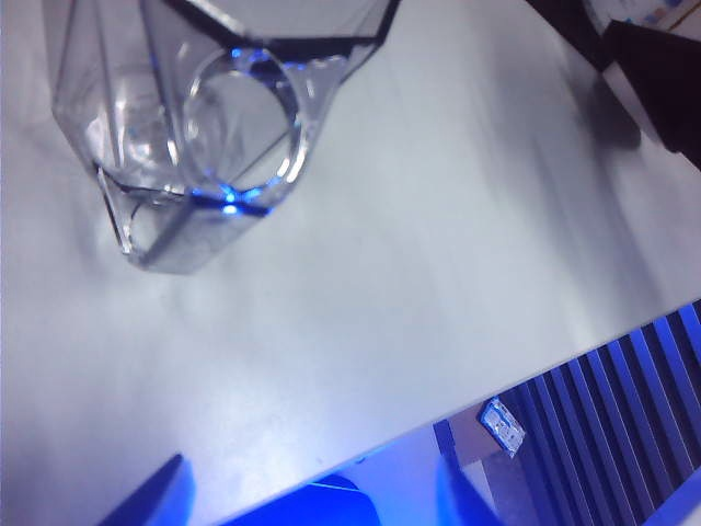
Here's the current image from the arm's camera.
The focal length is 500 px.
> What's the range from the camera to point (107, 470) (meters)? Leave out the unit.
0.151
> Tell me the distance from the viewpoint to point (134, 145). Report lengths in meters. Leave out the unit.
0.184
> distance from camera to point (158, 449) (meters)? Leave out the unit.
0.159
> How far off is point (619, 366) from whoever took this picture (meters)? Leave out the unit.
0.972
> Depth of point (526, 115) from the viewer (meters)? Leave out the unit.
0.319
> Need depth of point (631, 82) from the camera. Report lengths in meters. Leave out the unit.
0.277
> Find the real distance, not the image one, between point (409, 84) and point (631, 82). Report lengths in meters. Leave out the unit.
0.124
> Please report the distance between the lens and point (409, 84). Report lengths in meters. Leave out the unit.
0.271
